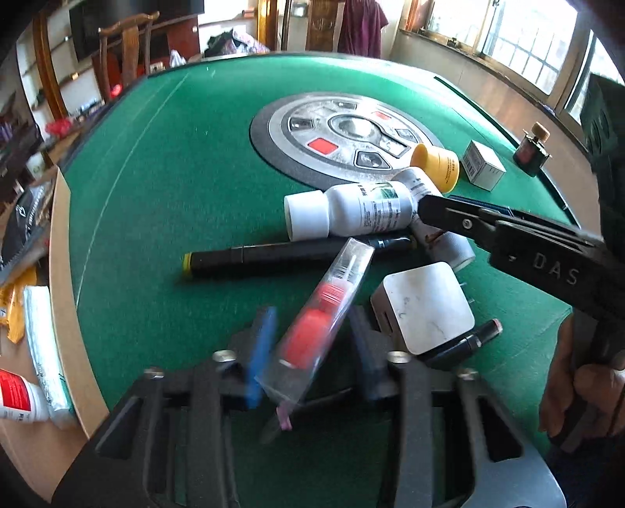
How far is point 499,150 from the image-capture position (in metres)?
0.291

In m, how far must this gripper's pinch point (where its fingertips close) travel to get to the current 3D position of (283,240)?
0.055

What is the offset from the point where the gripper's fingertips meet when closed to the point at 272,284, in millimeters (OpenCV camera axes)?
(-22, -18, 11)

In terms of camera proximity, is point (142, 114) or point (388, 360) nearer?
point (388, 360)

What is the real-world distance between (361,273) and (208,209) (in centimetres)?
12.1

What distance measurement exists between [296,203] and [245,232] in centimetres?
4.6

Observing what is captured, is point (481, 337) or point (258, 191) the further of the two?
point (258, 191)

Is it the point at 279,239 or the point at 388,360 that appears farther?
the point at 279,239

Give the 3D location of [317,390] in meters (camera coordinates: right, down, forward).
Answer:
(0.004, 0.070, 0.112)

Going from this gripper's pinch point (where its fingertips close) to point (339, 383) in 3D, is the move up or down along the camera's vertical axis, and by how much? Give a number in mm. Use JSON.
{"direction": "down", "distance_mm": 33}

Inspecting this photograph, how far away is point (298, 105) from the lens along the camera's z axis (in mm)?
265

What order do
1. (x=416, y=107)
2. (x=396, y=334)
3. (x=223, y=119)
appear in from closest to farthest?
1. (x=396, y=334)
2. (x=223, y=119)
3. (x=416, y=107)

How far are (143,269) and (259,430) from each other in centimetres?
12.6

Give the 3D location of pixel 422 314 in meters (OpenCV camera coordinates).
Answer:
(0.058, 0.030, 0.112)

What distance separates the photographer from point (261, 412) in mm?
103

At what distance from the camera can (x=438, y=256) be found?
0.137 metres

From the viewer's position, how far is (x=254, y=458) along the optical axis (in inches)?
3.49

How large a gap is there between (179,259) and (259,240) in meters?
0.056

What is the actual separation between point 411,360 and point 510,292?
0.154 m

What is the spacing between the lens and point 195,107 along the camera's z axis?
0.261m

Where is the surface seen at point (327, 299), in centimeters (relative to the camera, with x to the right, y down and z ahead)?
(0.8, 1.9, 10.4)

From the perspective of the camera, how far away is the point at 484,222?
3.60 inches

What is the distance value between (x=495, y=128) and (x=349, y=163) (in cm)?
44.3

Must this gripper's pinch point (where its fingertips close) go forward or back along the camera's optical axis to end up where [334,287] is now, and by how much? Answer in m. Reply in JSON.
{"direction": "back", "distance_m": 0.021}

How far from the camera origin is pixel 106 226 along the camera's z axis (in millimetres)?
153

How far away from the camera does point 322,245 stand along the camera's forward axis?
5.50 inches

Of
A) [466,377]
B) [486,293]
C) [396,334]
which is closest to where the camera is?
[466,377]
